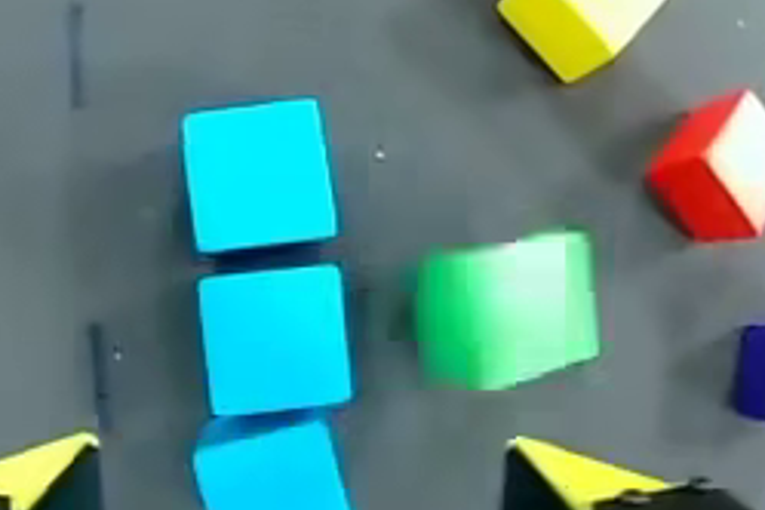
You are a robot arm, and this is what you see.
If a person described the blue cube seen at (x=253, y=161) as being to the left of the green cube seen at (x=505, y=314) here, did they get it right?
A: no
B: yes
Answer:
B
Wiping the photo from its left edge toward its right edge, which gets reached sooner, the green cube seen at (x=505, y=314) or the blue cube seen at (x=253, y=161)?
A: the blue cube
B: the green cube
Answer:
A
